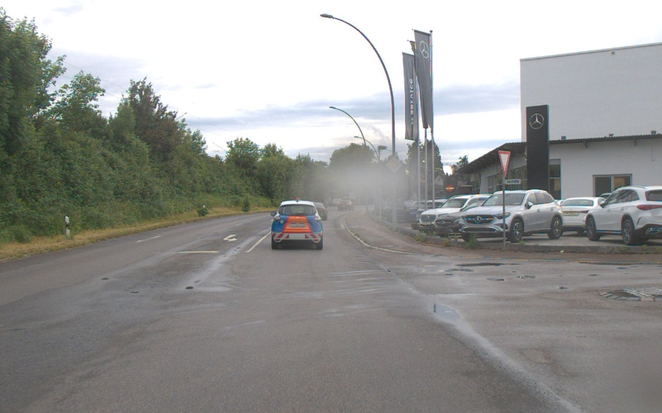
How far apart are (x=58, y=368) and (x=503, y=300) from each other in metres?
7.15

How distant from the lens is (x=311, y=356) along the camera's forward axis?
7081 millimetres

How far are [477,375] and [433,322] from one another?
2.79m

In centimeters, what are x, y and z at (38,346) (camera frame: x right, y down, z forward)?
(-320, 146, 762)

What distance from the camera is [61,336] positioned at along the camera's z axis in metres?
8.27

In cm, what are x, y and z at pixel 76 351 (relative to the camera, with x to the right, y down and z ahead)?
(-263, 143, 719)

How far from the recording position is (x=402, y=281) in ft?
46.8

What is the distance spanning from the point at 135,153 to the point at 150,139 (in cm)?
723

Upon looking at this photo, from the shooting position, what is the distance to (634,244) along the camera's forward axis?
2009 cm

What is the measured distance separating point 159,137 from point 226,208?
748 inches

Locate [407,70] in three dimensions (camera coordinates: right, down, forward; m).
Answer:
(4.11, -6.94, 37.66)

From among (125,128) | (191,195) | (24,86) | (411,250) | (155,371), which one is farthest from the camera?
(191,195)

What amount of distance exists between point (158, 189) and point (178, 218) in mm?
2487

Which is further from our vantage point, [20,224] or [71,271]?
[20,224]

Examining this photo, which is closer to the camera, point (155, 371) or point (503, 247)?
point (155, 371)

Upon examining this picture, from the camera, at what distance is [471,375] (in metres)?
6.50

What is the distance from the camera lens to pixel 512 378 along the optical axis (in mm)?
6297

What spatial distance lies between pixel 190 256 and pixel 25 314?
10827 millimetres

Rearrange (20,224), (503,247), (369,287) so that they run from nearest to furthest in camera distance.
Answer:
(369,287) < (503,247) < (20,224)

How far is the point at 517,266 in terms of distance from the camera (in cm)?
1727

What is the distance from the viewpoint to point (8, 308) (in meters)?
10.5

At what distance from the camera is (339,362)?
22.8 ft

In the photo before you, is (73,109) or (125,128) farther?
(125,128)
